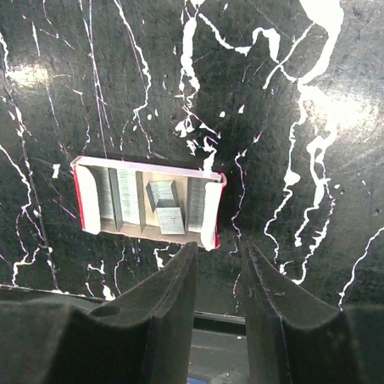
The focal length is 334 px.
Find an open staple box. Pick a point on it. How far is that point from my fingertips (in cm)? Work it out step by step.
Where the fingertips would meet: at (219, 250), depth ≈ 14.9 cm
Open staple box: at (147, 206), depth ≈ 16.9 cm
Forward = object depth - fingertip depth = 16.9 - 14.9 = 2.0 cm
Right of the fingertips ≈ -3.6 cm
Down from the fingertips ≈ -2.0 cm
Straight-line distance = sqrt(forward^2 + right^2 + down^2) = sqrt(2.0^2 + (-3.6)^2 + (-2.0)^2) = 4.6 cm
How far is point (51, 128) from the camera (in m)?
0.15
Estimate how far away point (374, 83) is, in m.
0.13
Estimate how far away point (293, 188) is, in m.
0.16
